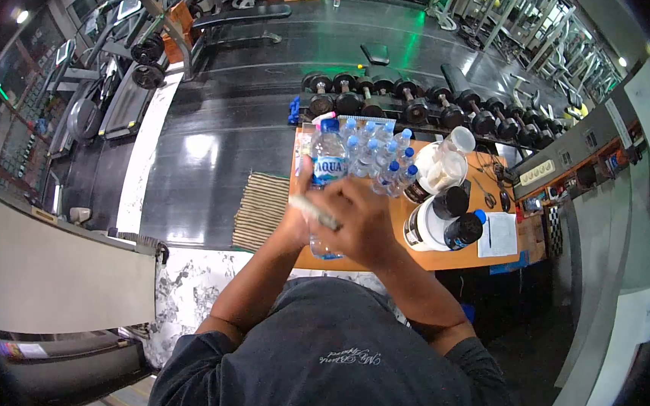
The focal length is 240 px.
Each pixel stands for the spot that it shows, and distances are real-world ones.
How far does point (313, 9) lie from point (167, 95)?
3107mm

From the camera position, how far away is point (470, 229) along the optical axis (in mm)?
604

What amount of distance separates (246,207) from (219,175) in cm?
42.3

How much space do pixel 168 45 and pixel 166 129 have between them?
1.161 metres

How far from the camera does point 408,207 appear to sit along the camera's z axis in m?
0.951

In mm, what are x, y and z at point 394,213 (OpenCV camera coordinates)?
(298, 47, 973)

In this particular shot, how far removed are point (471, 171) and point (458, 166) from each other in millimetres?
395

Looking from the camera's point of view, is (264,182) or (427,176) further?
(264,182)

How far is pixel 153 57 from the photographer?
1.648 metres

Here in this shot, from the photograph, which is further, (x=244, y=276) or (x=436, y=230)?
(x=436, y=230)

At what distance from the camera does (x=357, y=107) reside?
935 mm

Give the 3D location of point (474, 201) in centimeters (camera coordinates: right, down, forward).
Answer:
(75.0, -0.1, 100.5)

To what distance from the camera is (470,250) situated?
893 mm

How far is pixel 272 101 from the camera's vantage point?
7.035 ft

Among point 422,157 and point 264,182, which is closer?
point 422,157

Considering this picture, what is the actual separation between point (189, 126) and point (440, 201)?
7.461 ft

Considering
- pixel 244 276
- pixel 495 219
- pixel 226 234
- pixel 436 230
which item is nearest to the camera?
pixel 244 276

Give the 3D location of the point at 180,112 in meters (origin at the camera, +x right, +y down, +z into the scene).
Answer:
(-1.576, -0.975, 2.051)

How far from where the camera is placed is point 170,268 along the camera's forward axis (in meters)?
1.537

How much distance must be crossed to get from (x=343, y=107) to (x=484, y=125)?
2.658 feet

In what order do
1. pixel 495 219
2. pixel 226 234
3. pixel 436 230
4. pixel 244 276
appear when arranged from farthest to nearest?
pixel 226 234, pixel 495 219, pixel 436 230, pixel 244 276

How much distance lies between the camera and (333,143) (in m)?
0.360

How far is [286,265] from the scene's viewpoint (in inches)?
15.55
